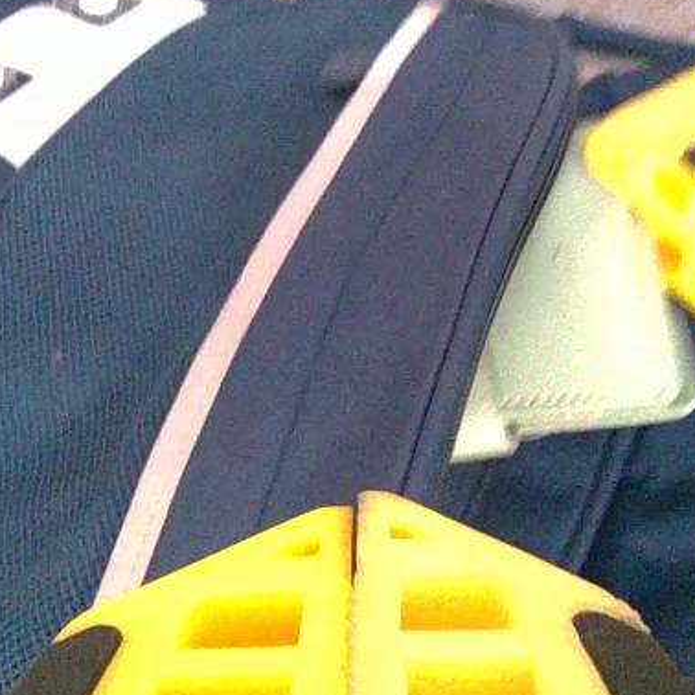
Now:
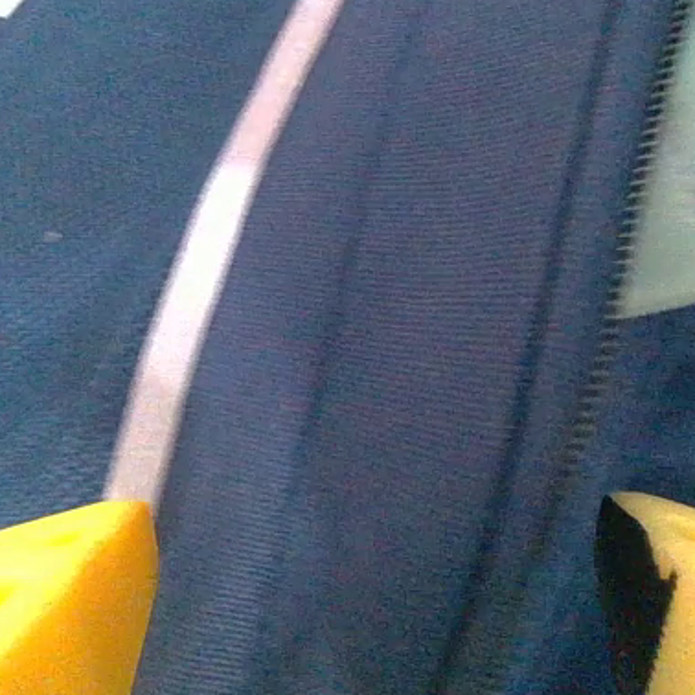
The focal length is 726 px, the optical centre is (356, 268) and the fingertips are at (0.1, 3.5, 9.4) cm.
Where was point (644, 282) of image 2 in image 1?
[461, 442]
